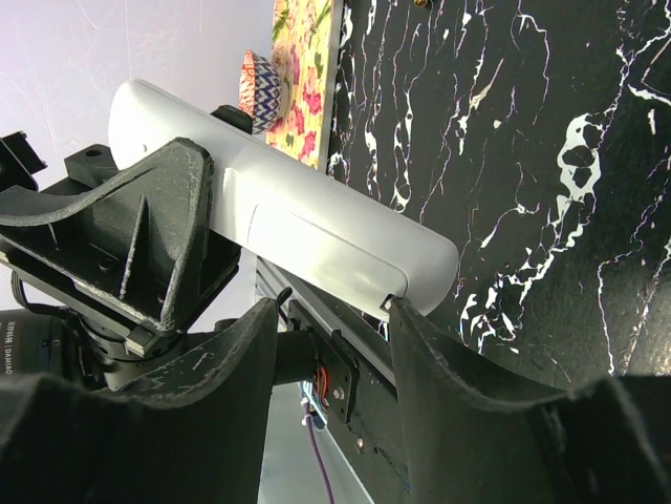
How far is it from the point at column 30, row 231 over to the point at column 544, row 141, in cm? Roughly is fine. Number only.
26

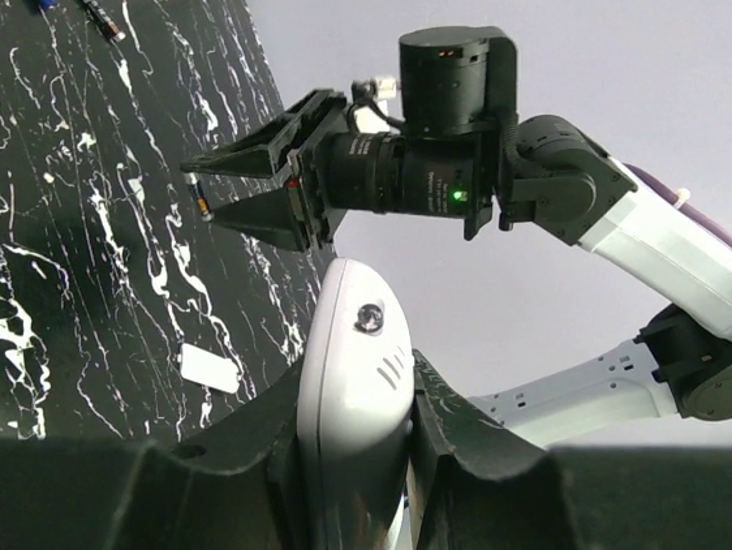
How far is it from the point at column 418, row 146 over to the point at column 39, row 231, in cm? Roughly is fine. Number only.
24

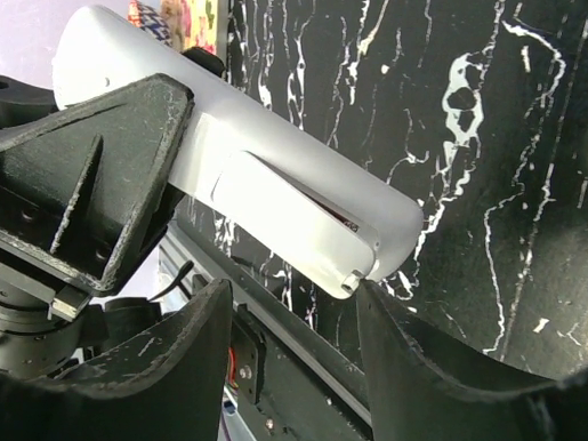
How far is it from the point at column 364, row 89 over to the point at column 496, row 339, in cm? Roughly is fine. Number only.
17

